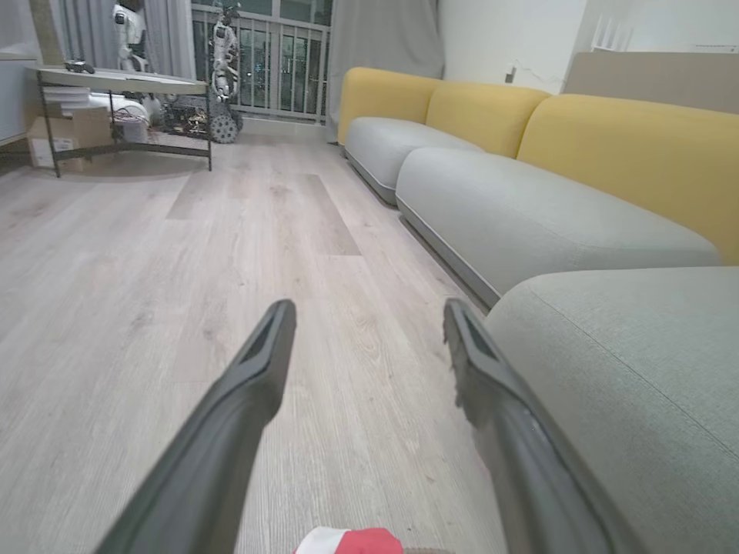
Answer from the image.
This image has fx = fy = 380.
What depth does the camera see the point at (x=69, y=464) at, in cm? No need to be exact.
60 centimeters, roughly.

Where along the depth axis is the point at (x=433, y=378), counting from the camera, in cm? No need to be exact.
87 centimeters, roughly.

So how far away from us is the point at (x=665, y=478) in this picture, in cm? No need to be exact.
Somewhere near 37 centimeters.

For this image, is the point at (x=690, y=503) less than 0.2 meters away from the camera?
No

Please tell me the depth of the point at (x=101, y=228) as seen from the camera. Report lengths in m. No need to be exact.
1.34 meters or so.

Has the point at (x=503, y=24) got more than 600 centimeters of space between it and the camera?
No

